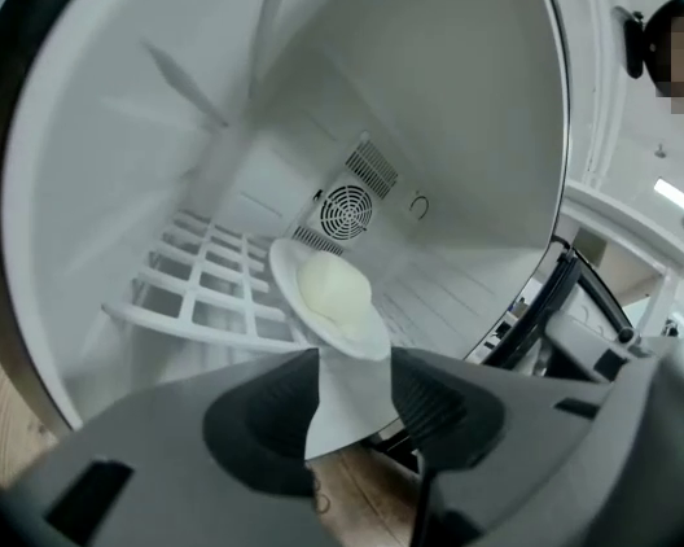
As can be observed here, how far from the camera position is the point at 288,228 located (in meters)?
0.25

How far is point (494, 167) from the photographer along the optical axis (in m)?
0.16

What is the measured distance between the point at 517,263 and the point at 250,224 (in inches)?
14.71

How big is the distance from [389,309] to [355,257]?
0.409 feet

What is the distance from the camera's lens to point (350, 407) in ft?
1.03

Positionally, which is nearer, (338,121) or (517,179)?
(517,179)

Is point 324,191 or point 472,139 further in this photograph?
point 324,191

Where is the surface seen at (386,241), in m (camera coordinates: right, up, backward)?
(0.079, 0.056, -0.335)

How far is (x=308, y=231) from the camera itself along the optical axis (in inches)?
10.18

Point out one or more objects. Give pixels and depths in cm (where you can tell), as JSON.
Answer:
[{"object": "white plate", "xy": [367, 335]}, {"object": "white wire shelf", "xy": [206, 280]}, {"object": "round fan vent", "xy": [345, 209], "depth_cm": 25.1}]

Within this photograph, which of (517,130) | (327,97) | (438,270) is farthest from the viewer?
(438,270)

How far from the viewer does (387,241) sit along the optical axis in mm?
337

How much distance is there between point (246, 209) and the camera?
0.21 metres

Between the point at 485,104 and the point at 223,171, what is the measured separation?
257 millimetres

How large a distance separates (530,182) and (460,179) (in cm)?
10.7

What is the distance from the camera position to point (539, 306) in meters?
0.20

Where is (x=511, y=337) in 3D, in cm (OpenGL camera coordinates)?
(24.2, -10.1, -22.0)

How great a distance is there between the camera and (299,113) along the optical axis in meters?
0.17
